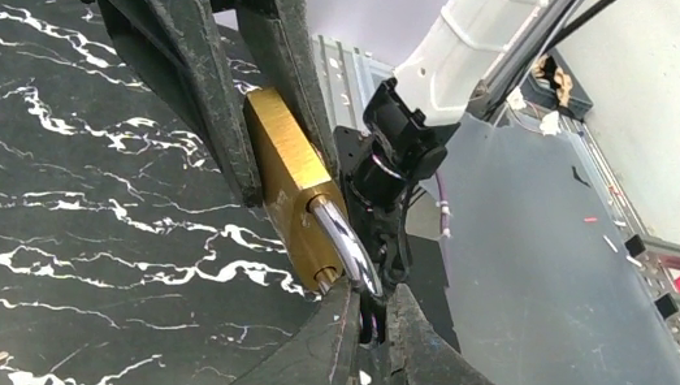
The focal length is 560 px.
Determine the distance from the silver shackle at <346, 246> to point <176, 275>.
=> 37.4 centimetres.
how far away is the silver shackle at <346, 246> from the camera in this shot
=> 13.3 centimetres.
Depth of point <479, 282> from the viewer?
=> 63.5 centimetres.
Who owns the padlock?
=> I can't tell from the photo who owns the padlock.
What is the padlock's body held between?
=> Two dark gripper fingers
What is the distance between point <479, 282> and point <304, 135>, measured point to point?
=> 51.8 centimetres.
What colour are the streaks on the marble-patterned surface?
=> White
